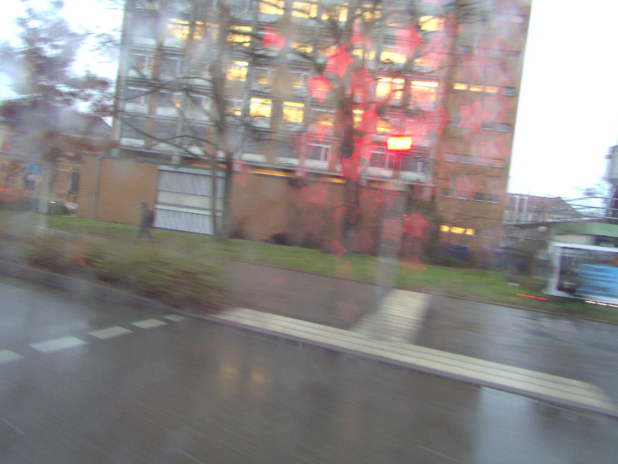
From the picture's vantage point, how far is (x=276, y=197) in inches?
1112

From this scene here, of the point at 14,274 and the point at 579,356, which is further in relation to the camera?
the point at 14,274

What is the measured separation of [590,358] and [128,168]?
3051cm

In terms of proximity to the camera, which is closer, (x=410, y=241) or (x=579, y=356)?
(x=579, y=356)

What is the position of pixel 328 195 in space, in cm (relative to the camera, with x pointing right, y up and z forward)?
(147, 253, 2782)

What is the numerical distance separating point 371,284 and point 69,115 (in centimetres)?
908

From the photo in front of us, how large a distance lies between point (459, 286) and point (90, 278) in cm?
1084

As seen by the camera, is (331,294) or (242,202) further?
(242,202)

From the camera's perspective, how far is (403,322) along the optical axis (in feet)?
24.4

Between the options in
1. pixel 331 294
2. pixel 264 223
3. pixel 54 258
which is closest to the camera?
pixel 54 258

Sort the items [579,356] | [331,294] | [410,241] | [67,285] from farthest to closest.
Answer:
[410,241]
[331,294]
[67,285]
[579,356]

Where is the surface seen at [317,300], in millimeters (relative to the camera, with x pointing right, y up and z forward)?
(203, -1498, 8605)

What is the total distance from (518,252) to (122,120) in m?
22.2

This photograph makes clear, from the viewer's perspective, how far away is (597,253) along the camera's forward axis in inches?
485

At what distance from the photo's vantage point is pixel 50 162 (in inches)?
376

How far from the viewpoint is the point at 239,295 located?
8073mm

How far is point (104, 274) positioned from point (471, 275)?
1579cm

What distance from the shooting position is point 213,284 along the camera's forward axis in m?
7.20

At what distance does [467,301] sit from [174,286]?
25.8 feet

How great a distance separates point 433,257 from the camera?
23096mm

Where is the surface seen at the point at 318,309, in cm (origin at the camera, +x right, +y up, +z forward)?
(20, -153, 781)

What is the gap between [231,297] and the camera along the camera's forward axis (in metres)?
7.94

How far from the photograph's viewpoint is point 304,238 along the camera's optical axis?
83.1ft
